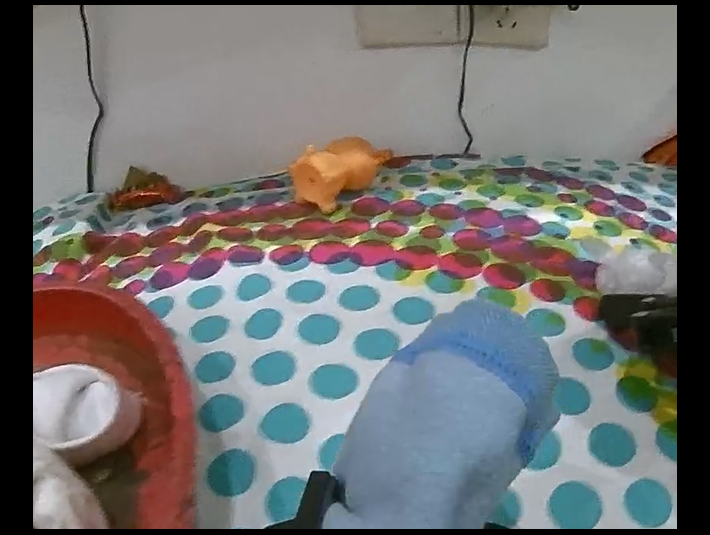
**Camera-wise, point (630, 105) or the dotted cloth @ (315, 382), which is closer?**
dotted cloth @ (315, 382)

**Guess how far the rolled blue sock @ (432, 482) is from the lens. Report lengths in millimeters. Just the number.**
80

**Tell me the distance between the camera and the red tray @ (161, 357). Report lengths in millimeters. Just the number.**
204

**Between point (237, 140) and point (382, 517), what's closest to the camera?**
point (382, 517)

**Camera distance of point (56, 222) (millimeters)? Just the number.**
391

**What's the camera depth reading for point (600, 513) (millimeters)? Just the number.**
156

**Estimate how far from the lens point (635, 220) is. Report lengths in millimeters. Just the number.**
343

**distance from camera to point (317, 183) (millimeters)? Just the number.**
369

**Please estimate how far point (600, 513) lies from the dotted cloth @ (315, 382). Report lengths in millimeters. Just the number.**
150

